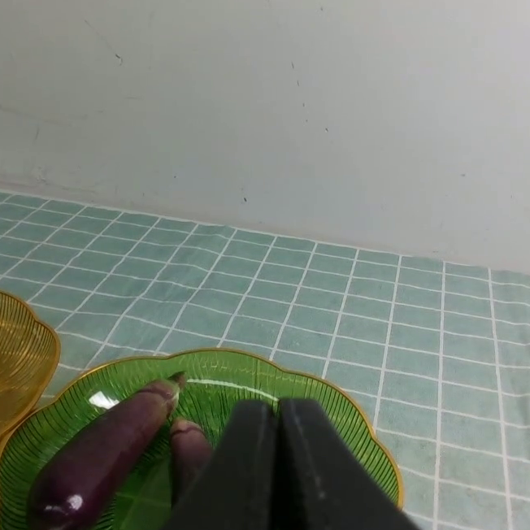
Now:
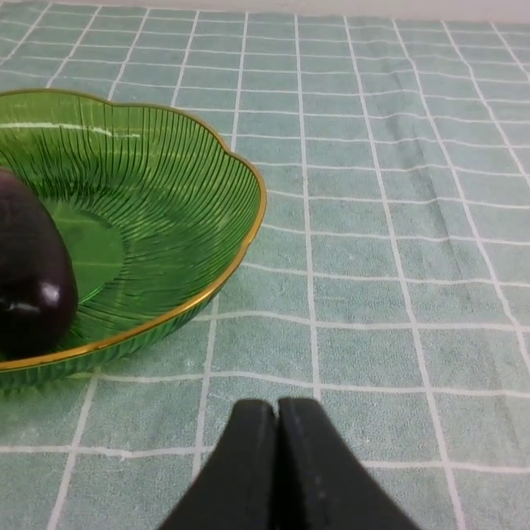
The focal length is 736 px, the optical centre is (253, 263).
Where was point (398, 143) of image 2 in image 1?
[527, 429]
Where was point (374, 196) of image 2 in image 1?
[499, 487]
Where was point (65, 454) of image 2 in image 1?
out of view
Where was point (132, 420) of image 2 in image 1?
out of view
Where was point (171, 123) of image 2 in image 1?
[328, 399]
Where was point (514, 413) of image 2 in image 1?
out of view
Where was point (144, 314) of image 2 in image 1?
out of view
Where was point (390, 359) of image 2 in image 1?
out of view
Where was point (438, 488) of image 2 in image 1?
out of view
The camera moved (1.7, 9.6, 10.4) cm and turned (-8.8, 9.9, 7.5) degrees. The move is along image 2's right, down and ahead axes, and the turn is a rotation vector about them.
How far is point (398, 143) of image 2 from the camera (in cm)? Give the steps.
Same point in image 1: (527, 429)
Lens distortion: small
Corrected for the turn = (527, 429) rotated by (8.8, -9.9, -7.5) degrees = (397, 282)
Disparity in y = 282 - 143 = 139 px
Pixels from centre = 282 - 263 = 19 px
Depth = (focal length * move down - pixels from centre * move ahead) / disparity = (736 * 9.6 - 19 * 10.4) / 139 = (7065.6 - 197.6) / 139 = 6868 / 139 = 49.4 cm
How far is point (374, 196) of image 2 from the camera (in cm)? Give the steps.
Same point in image 1: (499, 487)
Lens distortion: small
Corrected for the turn = (499, 487) rotated by (8.8, -9.9, -7.5) degrees = (377, 338)
Disparity in y = 338 - 196 = 142 px
Pixels from centre = 338 - 263 = 75 px
Depth = (focal length * move down - pixels from centre * move ahead) / disparity = (736 * 9.6 - 75 * 10.4) / 142 = (7065.6 - 780) / 142 = 6285.6 / 142 = 44.3 cm
